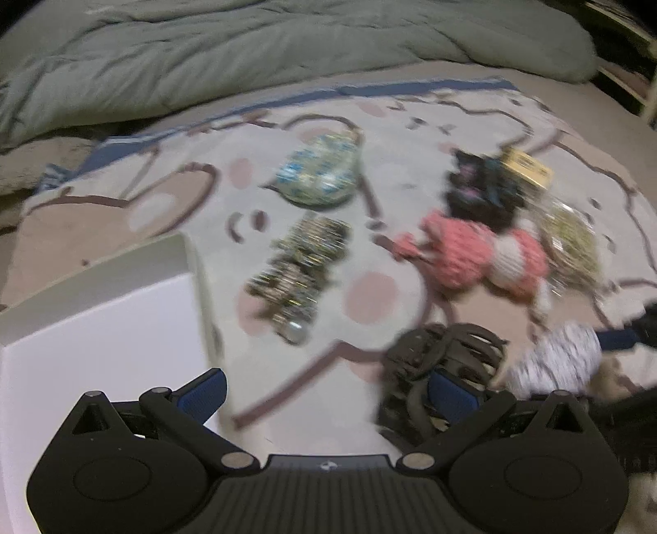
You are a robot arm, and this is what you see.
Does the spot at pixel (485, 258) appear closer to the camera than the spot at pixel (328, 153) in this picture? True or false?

true

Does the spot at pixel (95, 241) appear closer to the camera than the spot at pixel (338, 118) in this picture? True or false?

true

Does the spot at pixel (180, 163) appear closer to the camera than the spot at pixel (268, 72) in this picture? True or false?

true

